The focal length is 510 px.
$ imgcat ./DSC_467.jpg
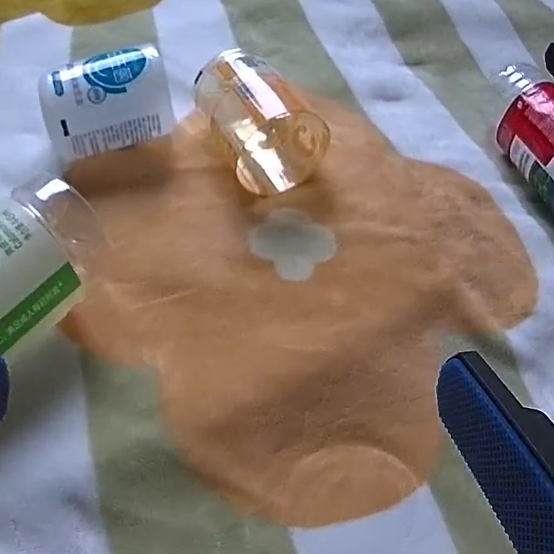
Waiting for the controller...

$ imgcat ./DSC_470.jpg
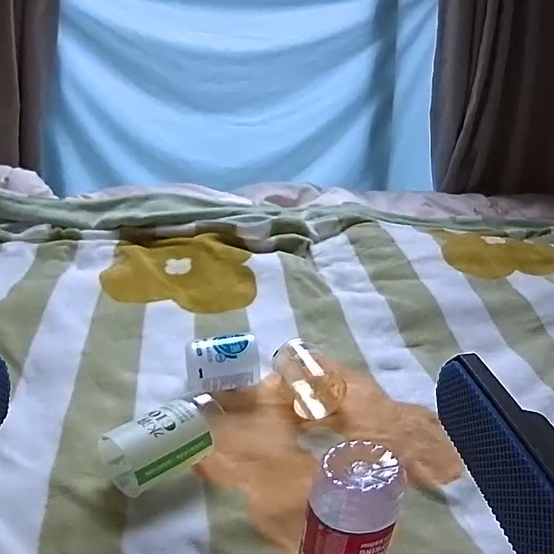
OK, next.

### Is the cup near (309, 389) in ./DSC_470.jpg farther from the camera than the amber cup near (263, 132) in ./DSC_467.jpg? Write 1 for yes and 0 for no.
1

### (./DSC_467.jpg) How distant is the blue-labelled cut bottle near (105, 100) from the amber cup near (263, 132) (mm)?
94 millimetres

